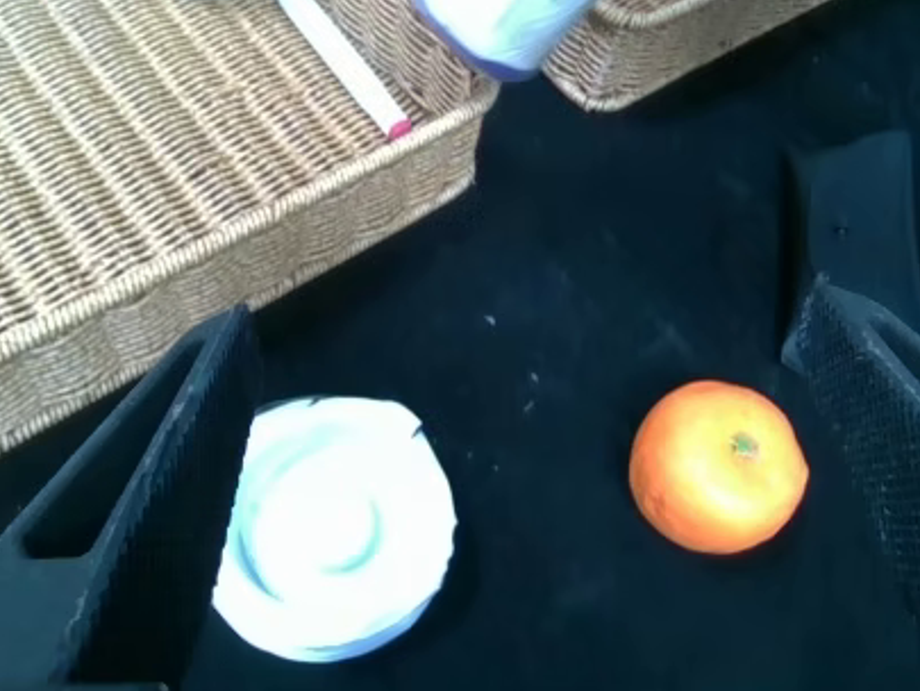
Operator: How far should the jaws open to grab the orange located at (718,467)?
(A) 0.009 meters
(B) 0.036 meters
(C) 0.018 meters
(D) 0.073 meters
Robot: (D) 0.073 meters
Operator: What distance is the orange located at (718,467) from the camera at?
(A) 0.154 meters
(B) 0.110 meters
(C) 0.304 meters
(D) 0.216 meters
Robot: (C) 0.304 meters
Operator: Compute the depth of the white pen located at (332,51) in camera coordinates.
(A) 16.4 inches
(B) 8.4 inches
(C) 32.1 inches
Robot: (A) 16.4 inches
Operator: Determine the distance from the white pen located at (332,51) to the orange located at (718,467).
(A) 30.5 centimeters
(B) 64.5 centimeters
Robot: (A) 30.5 centimeters
